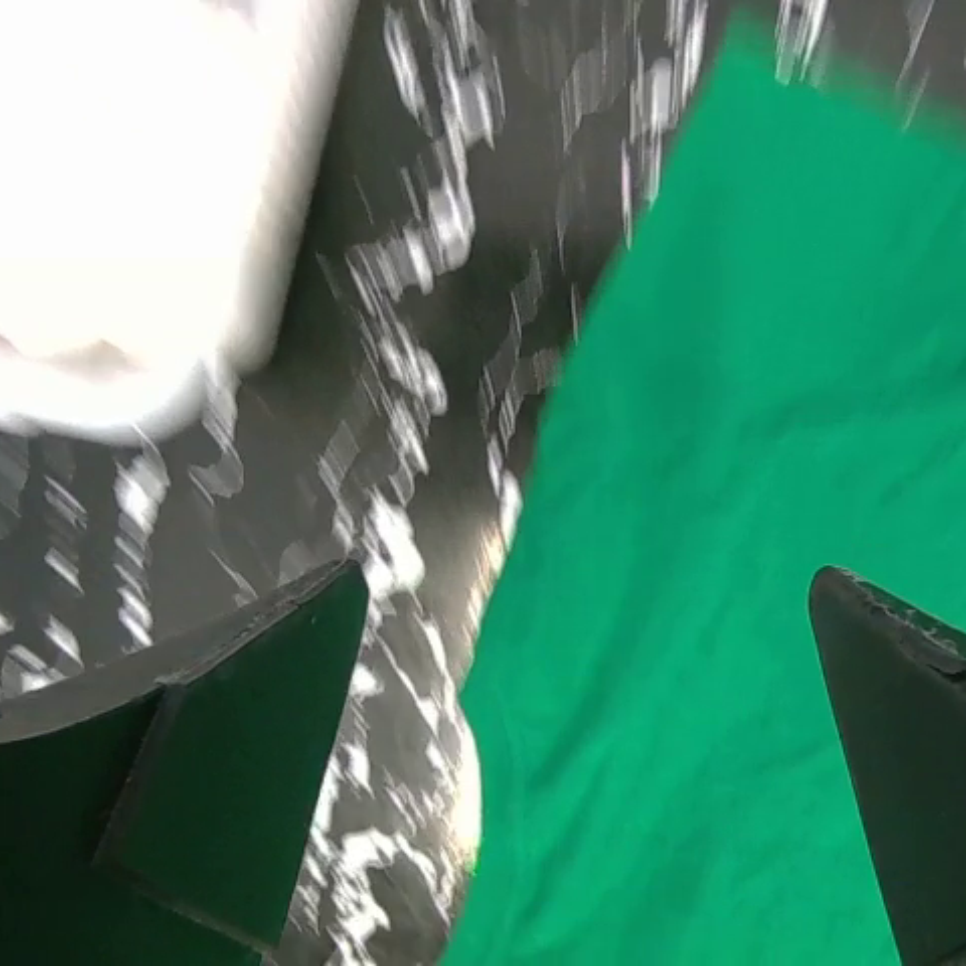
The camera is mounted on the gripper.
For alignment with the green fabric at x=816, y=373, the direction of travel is right.
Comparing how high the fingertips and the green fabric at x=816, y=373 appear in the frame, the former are lower.
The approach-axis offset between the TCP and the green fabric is 0.171 meters.
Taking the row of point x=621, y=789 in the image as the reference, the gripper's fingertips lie above it.
